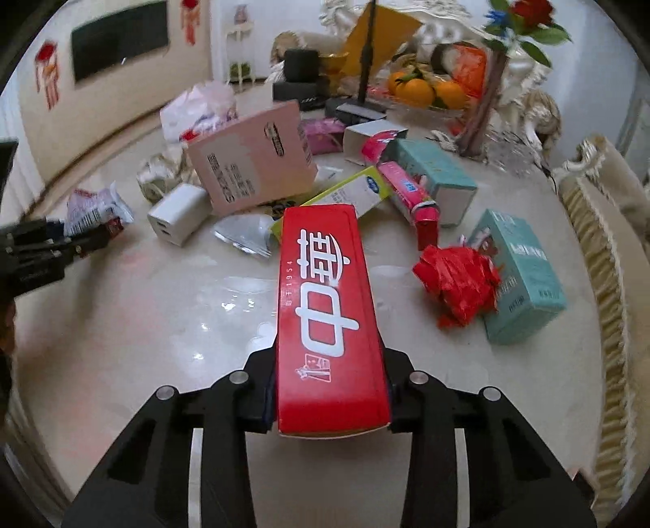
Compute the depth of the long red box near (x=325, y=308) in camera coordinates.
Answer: 9.0 cm
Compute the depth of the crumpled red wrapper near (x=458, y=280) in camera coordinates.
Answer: 13.2 cm
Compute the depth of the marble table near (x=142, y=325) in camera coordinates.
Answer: 13.0 cm
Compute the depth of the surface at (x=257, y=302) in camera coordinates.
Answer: 15.1 cm
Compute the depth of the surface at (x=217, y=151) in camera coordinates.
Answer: 14.7 cm
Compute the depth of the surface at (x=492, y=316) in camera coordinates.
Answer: 13.9 cm
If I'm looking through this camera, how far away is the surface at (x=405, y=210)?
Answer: 18.1 cm
